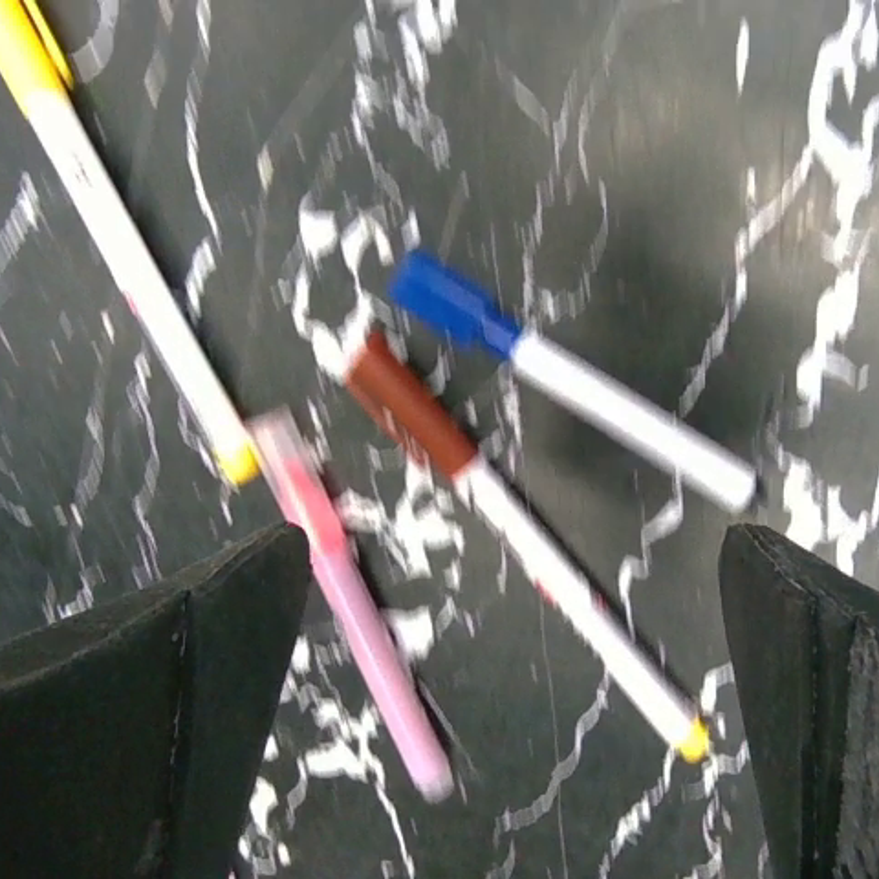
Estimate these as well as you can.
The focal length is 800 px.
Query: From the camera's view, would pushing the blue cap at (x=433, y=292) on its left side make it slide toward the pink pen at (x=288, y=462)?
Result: no
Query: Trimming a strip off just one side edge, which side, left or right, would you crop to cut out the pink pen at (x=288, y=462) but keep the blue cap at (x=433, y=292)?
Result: left
